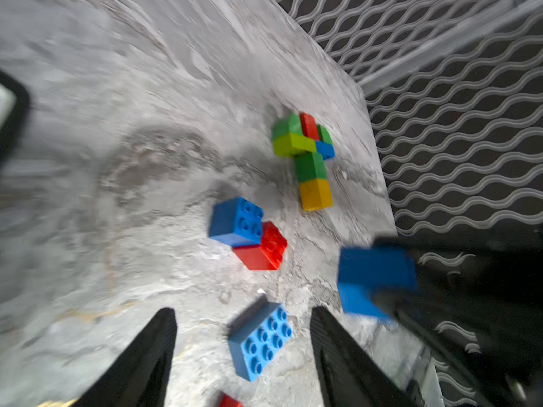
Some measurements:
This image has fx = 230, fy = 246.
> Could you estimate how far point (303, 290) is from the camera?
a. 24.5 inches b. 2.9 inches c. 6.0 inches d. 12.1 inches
d
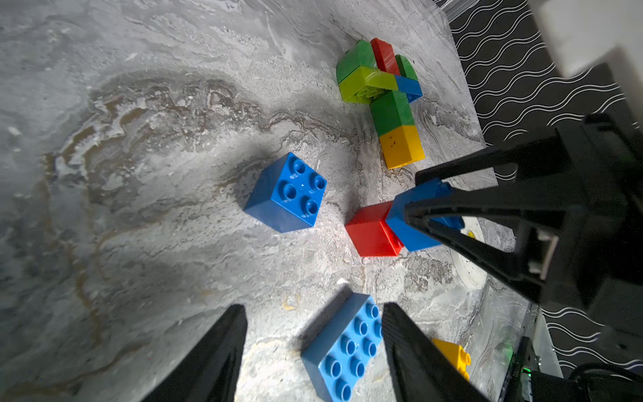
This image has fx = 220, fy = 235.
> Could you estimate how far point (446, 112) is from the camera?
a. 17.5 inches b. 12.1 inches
a
